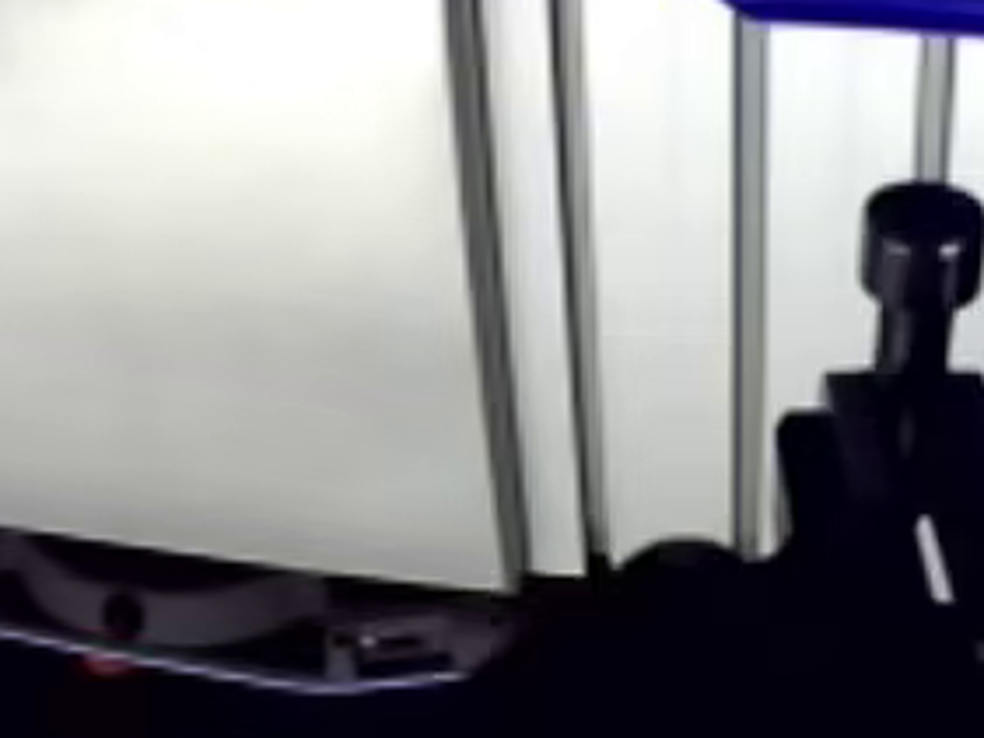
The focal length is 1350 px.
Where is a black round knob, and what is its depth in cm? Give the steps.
Location: (922, 222)
Endpoints: (920, 307), (928, 182)
Size in pixels = √((928 − 920)² + (307 − 182)²) = 125 px
Actual size ≈ 1.5 cm
Distance = focal length × actual size ÷ size in pixels = 1350 × 1.5 ÷ 125 = 16.2 cm
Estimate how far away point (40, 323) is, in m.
0.420
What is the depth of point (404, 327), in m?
0.400
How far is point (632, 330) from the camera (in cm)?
40.1
